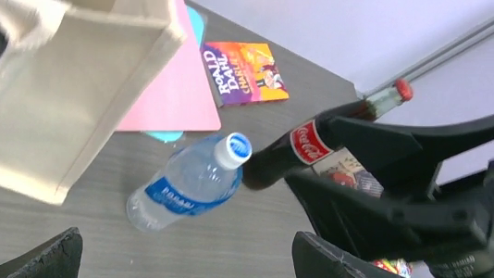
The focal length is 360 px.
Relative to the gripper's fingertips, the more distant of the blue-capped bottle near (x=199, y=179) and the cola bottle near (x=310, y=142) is the cola bottle.
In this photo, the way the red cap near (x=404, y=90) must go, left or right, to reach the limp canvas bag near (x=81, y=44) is left.
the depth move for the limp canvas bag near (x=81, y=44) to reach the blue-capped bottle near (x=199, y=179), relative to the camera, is farther
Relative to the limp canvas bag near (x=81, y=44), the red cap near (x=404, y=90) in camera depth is farther.
